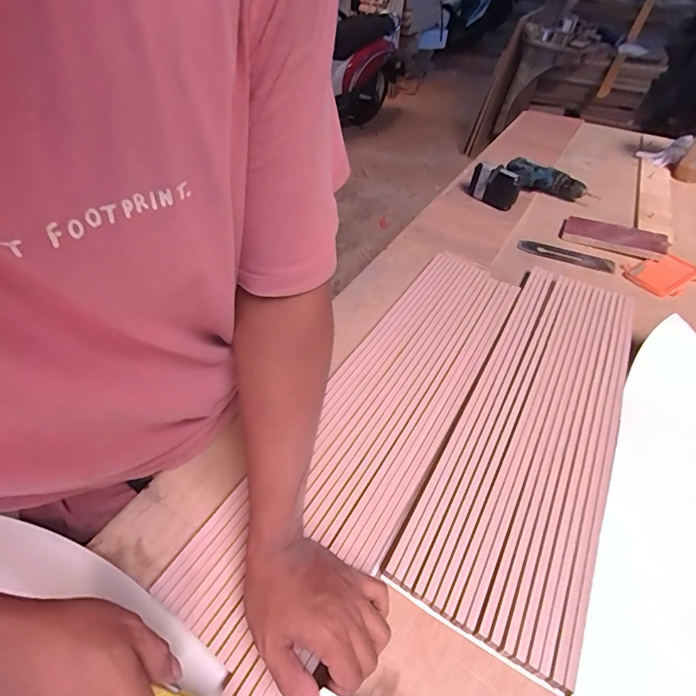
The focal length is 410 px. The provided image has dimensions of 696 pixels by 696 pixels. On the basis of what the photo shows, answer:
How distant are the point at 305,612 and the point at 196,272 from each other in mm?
270

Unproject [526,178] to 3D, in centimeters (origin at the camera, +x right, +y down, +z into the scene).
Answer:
(43.0, -41.1, 99.1)

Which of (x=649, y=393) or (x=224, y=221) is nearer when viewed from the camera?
(x=224, y=221)

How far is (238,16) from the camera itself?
0.561 ft

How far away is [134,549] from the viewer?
0.421 meters

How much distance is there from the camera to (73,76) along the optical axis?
147 mm

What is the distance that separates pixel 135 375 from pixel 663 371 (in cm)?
70.9

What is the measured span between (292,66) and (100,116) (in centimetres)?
9.7

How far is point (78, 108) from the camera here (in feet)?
0.504

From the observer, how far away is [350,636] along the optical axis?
327 millimetres

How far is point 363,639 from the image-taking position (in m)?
0.332

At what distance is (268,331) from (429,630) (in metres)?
0.314

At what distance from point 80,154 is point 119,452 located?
0.225 meters

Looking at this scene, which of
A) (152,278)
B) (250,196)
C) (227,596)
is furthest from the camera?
(227,596)

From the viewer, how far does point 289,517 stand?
0.353 m

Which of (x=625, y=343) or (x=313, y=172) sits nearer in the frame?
(x=313, y=172)

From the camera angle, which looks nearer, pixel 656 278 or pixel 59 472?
pixel 59 472

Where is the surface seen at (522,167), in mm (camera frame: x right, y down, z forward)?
(429, -445, 1010)

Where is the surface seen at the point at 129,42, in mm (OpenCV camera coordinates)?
(-79, -111, 149)

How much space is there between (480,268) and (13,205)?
0.705m

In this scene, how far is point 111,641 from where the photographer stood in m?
0.272

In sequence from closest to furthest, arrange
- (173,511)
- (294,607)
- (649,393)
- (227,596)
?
(294,607) → (227,596) → (173,511) → (649,393)

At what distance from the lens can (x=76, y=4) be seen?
13.7 cm
